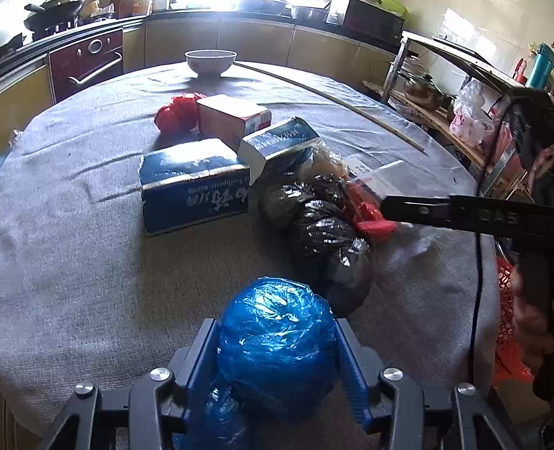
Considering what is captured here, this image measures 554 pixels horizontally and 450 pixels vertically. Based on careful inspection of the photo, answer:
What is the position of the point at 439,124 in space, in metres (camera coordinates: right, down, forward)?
(0.566, -0.371, 0.748)

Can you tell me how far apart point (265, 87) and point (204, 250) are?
0.44 metres

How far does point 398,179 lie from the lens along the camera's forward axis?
328mm

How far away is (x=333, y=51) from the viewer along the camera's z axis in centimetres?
133.9

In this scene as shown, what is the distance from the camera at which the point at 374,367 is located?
7.6 cm

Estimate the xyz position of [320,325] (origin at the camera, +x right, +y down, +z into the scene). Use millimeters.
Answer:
(19, 43, 107)

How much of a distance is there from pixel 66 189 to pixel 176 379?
0.854 ft

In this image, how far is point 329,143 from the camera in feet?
1.18

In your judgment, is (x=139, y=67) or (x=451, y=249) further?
(x=139, y=67)

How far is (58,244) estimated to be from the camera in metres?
0.17

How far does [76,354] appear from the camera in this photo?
117 mm

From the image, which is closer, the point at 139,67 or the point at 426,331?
the point at 426,331

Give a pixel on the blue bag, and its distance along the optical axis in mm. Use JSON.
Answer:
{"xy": [276, 344], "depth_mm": 97}

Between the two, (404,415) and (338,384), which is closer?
(404,415)

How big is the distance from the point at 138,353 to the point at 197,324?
1.74 inches

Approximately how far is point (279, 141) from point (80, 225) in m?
0.20

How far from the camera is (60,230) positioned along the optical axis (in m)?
0.18

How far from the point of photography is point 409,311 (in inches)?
7.43
